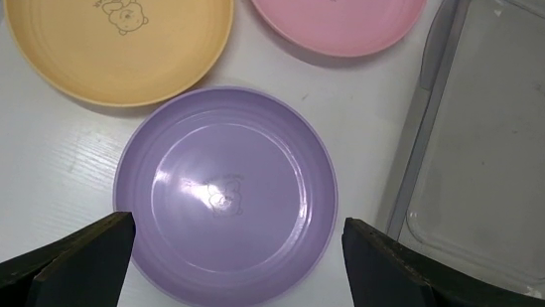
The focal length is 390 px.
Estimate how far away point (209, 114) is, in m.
0.361
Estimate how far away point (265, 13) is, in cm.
38.8
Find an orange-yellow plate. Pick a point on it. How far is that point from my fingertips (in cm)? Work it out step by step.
Where the fingertips would meet: pixel (235, 224), depth ≈ 14.9 cm
Orange-yellow plate: pixel (117, 18), depth ≈ 36.6 cm
Forward = object depth − fingertip depth = 36.6 − 14.9 = 21.7 cm
Right of the fingertips ≈ -12.0 cm
Down from the fingertips ≈ -17.0 cm
Total distance = √(forward² + right² + down²) = √(21.7² + (-12.0)² + (-17.0)²) = 30.1 cm
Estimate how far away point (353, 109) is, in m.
0.394
